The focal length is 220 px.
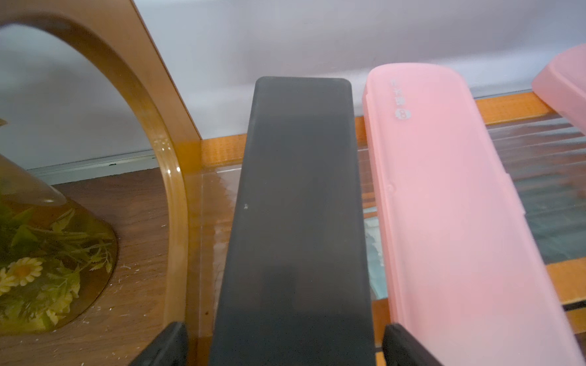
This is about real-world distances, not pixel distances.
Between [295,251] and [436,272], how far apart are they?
71mm

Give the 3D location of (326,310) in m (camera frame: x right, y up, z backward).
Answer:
(0.015, -0.054, -0.097)

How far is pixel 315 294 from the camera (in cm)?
10.0

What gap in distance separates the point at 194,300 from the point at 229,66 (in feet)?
0.917

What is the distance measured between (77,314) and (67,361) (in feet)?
0.149

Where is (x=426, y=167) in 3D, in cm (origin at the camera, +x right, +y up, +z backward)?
(8.1, 0.8, -13.6)

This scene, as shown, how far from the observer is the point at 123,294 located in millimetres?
267

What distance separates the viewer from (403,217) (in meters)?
0.123

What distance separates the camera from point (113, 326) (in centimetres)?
25.0

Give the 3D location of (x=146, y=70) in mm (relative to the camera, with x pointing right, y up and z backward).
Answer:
(-72, 52, -114)

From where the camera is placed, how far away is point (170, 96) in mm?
134

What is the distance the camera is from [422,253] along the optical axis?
0.114 meters

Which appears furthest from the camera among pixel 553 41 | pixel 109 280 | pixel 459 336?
pixel 553 41

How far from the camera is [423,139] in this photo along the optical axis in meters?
0.145

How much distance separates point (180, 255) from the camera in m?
0.114

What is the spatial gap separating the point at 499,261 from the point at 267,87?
0.542 ft

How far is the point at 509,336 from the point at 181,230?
16.5 centimetres

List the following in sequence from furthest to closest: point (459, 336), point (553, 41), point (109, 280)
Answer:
point (553, 41) → point (109, 280) → point (459, 336)

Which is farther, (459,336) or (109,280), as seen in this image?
(109,280)

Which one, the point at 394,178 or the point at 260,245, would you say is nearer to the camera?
the point at 260,245

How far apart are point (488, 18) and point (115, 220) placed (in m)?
0.588

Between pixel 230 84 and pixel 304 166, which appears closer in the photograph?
pixel 304 166

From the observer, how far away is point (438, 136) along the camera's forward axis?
14.6 centimetres
